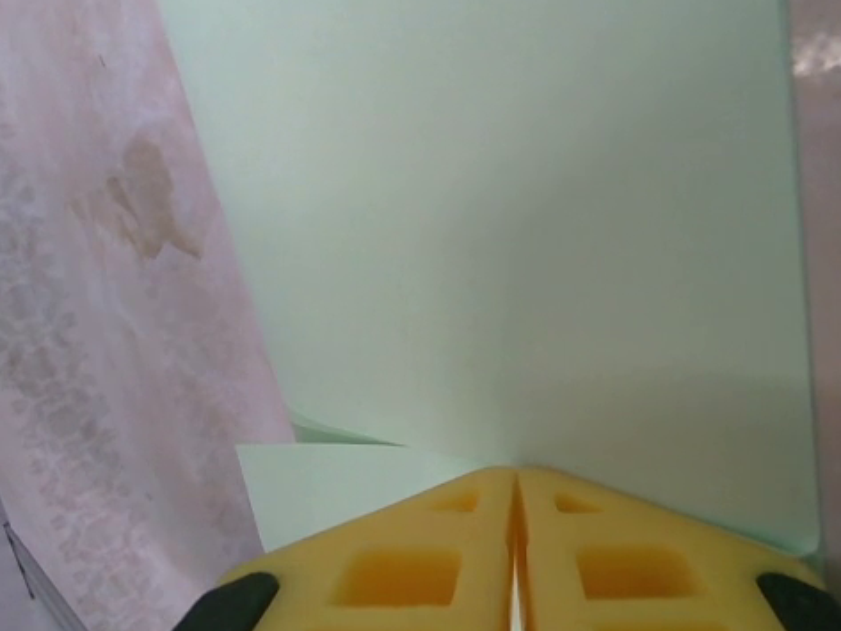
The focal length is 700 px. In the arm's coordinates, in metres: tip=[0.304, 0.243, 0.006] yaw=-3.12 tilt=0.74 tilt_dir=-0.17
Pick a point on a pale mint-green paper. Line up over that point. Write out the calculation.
Pale mint-green paper: pixel (477, 32)
Going straight down, the gripper lands at: (530, 494)
Offset right in the picture ≈ -0.006 m
Offset up in the picture ≈ 0.060 m
Picture right, in the arm's axes = (cos(yaw), sin(yaw)) = (cos(-3.12), sin(-3.12)) = (-1.000, -0.022)
Picture up, in the arm's axes = (-sin(yaw), cos(yaw)) = (0.022, -1.000)
Move = offset right · picture right + offset up · picture up = -0.006 · (-1.000, -0.022) + 0.060 · (0.022, -1.000) = (0.007, -0.060) m
New position = tip + move = (0.304, 0.243) + (0.007, -0.060) = (0.311, 0.183) m
Distance to move = √(0.007² + (-0.060)²) = 0.060 m
Lined up before the move (within 0.02 m)? 0.060 ≥ 0.02, so no
